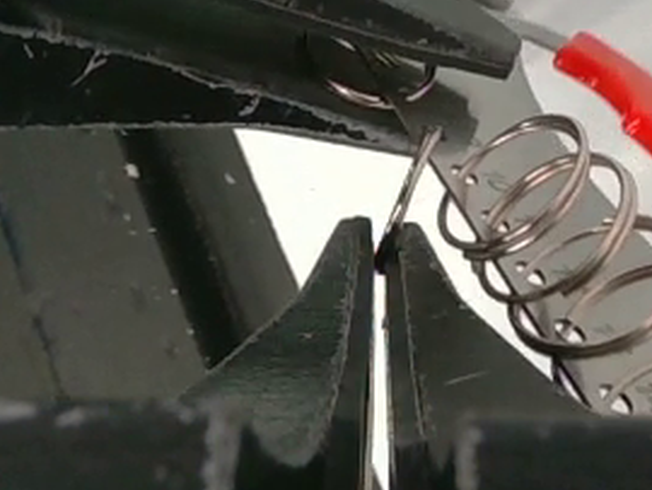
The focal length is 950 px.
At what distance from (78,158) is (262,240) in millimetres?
76

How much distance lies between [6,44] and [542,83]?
17.5 cm

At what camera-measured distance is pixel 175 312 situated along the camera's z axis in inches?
12.79

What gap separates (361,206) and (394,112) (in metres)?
0.142

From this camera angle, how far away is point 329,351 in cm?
9.3

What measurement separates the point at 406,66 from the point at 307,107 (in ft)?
0.078

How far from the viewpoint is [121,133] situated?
1.079 feet

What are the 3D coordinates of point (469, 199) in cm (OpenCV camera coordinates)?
(2.3, -0.8, 15.2)

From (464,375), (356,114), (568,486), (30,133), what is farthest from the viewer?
(30,133)

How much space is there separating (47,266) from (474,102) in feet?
0.744

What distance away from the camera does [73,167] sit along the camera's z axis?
13.28 inches

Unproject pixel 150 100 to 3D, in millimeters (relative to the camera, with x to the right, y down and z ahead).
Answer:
(-24, -20, 130)

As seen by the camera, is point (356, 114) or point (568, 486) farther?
point (356, 114)

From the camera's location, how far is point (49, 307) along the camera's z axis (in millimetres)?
348

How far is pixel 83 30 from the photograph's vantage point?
11.6cm

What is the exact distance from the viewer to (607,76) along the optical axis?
0.616 feet

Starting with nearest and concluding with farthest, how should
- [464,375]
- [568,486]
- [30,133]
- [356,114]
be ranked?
[568,486]
[464,375]
[356,114]
[30,133]

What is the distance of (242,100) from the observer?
137mm

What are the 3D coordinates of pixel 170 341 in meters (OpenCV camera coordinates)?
(-0.052, 0.031, 0.327)

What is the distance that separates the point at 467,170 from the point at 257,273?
0.170 meters

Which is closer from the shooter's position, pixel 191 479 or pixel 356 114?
pixel 191 479

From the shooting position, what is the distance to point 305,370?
0.089 metres
